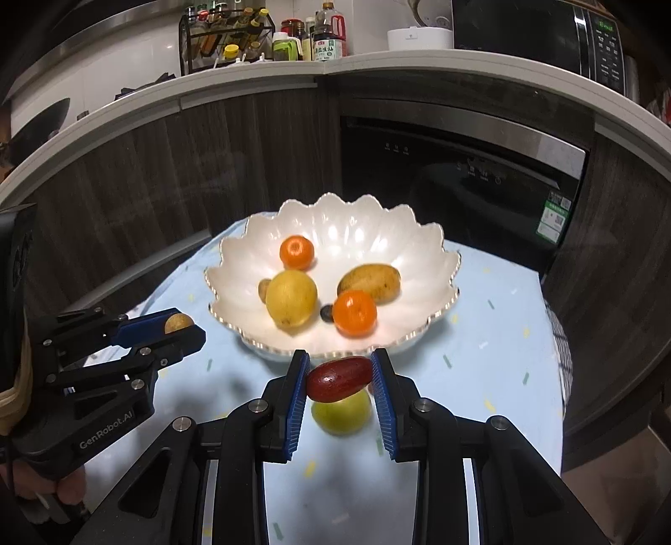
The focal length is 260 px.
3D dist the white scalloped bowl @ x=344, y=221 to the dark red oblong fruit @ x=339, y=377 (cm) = 30.9
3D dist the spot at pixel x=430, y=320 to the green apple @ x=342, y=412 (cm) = 10.6
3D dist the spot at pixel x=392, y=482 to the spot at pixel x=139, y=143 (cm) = 68.1
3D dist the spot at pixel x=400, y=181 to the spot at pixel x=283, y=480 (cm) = 59.6
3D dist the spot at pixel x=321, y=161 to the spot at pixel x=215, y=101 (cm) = 35.8
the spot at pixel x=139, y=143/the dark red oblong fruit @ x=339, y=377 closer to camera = dark red oblong fruit @ x=339, y=377
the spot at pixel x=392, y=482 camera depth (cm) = 16.0
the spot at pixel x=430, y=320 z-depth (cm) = 21.1
